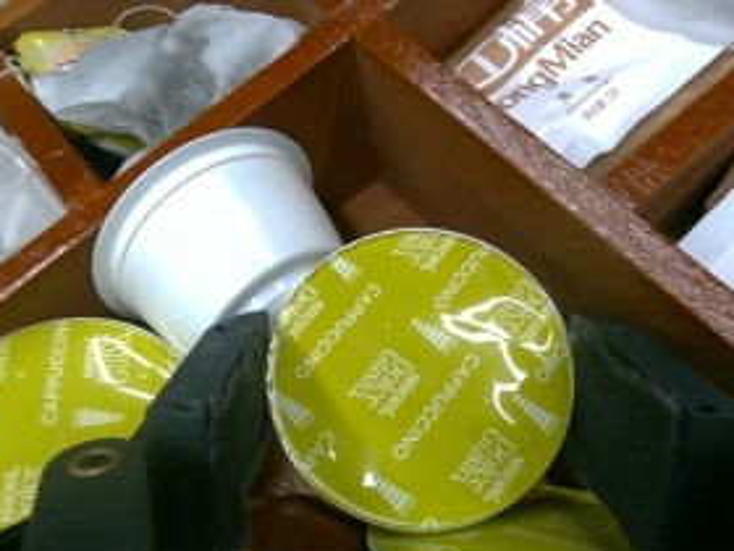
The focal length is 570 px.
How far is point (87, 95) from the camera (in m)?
0.114
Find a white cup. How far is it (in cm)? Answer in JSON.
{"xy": [218, 232], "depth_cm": 10.2}
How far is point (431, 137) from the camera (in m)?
0.115
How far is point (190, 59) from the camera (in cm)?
12.2
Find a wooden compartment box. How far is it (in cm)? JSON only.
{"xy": [423, 158], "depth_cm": 12.4}
